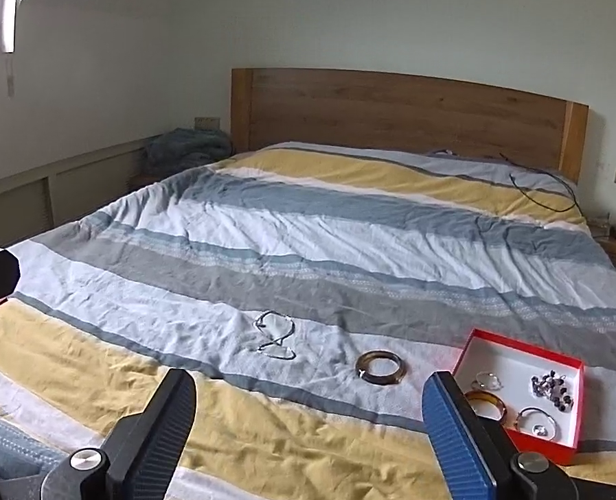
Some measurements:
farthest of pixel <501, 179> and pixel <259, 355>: pixel <501, 179>
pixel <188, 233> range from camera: 112.6 centimetres
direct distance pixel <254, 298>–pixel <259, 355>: 18.2 centimetres
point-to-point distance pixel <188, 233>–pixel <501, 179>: 128.3 centimetres
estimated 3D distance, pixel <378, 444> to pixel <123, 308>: 52.5 centimetres
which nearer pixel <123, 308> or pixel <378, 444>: pixel <378, 444>
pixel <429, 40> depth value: 184.3 centimetres
